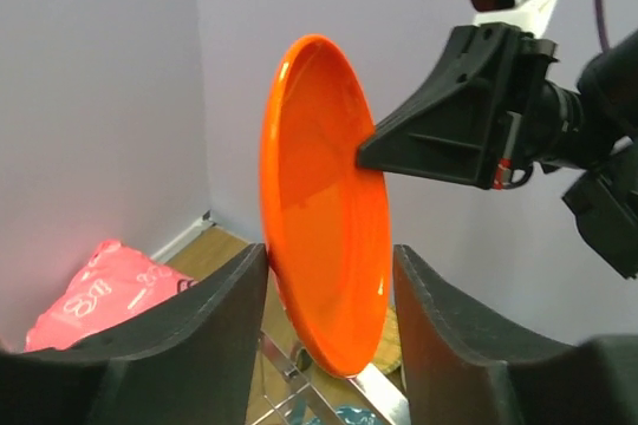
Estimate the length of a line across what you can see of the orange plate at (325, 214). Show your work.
Real span ≈ 13.7 cm
Edge pixels: (307, 36), (341, 375)
Span in pixels = √((341 - 307)² + (375 - 36)²) = 341 px
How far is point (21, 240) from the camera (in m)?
0.634
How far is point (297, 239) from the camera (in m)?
0.205
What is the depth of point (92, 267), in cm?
73.9
